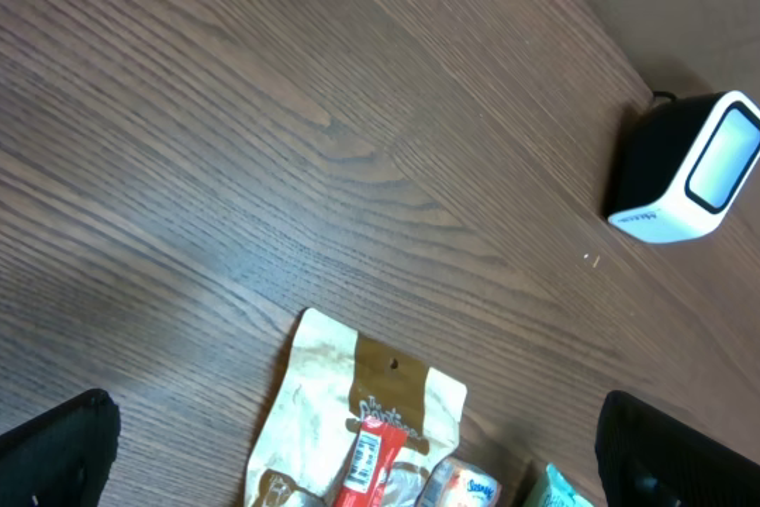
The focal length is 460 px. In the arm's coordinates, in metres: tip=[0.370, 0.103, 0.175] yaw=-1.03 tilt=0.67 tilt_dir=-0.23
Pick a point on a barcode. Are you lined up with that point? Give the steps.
Barcode: at (361, 471)
Going straight down, the gripper lands at: (191, 312)
Error right in the picture ≈ 0.091 m
Error up in the picture ≈ -0.094 m
Picture right, in the arm's axes = (cos(yaw), sin(yaw)) = (cos(-1.03), sin(-1.03)) = (0.515, -0.857)
Picture up, in the arm's axes = (-sin(yaw), cos(yaw)) = (0.857, 0.515)
Move = error right * picture right + error up * picture up = 0.091 * (0.515, -0.857) + (-0.094) * (0.857, 0.515) = (-0.034, -0.126) m
Goal = tip + move = (0.370, 0.103) + (-0.034, -0.126) = (0.336, -0.023) m
Length of the move = sqrt((-0.034)^2 + (-0.126)^2) = 0.131 m
Lined up (within 0.02 m)? 0.131 >= 0.02, so no
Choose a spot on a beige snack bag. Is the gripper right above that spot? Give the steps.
Beige snack bag: at (352, 380)
Going straight down, the gripper lands at: (191, 312)
Error right in the picture ≈ 0.093 m
Error up in the picture ≈ -0.044 m
Picture right, in the arm's axes = (cos(yaw), sin(yaw)) = (cos(-1.03), sin(-1.03)) = (0.515, -0.857)
Picture up, in the arm's axes = (-sin(yaw), cos(yaw)) = (0.857, 0.515)
Move = error right * picture right + error up * picture up = 0.093 * (0.515, -0.857) + (-0.044) * (0.857, 0.515) = (0.010, -0.102) m
Goal = tip + move = (0.370, 0.103) + (0.010, -0.102) = (0.380, 0.001) m
Length of the move = sqrt(0.010^2 + (-0.102)^2) = 0.102 m
Lined up (within 0.02 m)? 0.102 >= 0.02, so no
